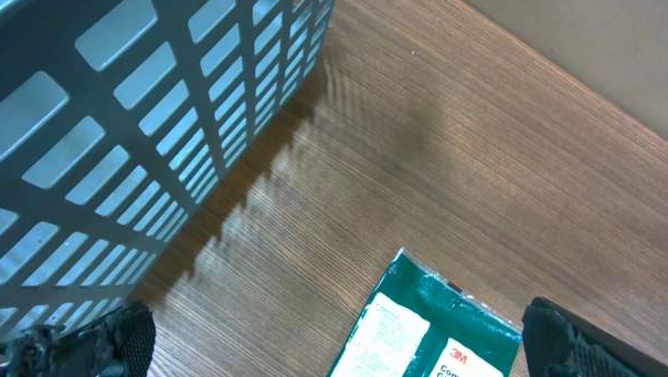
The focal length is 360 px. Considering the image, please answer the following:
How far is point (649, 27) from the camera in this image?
345mm

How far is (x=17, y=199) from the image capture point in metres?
0.109

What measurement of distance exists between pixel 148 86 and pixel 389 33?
0.343 m

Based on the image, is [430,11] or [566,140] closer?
[566,140]

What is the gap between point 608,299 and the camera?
0.342 metres

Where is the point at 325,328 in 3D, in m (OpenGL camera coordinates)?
(-0.007, -0.121, -0.306)

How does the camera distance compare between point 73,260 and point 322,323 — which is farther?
point 322,323

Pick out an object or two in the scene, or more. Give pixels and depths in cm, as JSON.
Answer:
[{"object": "basket", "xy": [154, 104], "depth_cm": 14.4}]

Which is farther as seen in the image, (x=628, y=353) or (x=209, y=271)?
(x=209, y=271)

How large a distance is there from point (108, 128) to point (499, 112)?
38.4 cm

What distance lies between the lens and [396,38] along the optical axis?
0.415m

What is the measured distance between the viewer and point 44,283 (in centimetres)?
15.0

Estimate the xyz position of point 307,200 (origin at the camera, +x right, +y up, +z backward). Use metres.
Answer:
(-0.025, -0.012, -0.341)

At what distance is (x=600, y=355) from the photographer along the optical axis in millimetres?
67

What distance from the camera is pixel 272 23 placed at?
0.196 metres

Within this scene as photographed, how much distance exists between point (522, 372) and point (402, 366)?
0.117 meters

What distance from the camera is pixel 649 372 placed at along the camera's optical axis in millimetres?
61

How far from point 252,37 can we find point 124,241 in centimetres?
12.9
